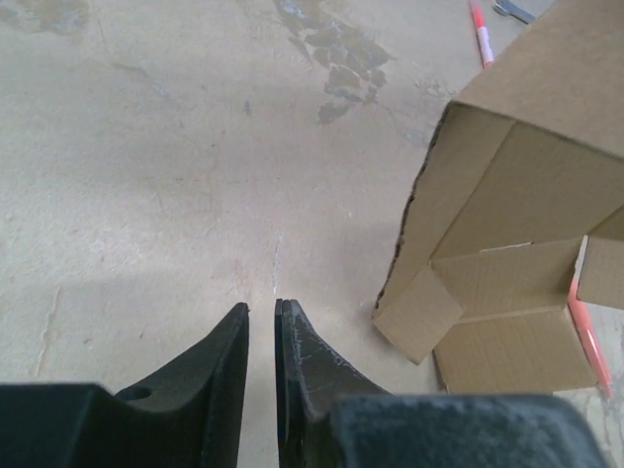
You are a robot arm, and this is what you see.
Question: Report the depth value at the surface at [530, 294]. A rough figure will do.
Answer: about 0.25 meters

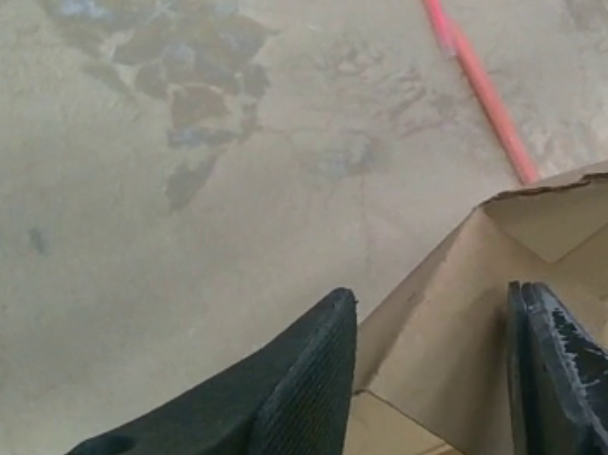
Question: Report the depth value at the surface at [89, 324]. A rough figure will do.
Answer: about 0.30 meters

